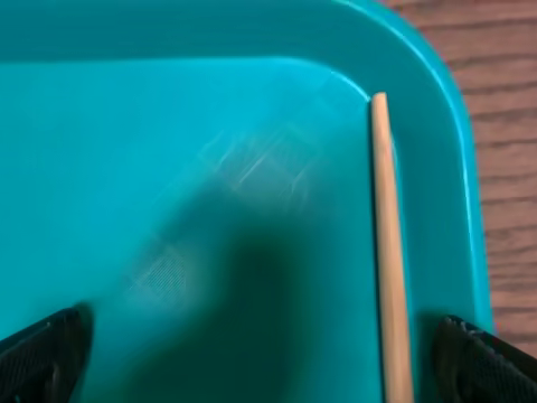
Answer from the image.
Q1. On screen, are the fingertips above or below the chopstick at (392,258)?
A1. below

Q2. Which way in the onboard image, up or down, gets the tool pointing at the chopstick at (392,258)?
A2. up

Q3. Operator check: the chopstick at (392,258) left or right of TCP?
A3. right

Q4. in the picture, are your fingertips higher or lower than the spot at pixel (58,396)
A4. higher

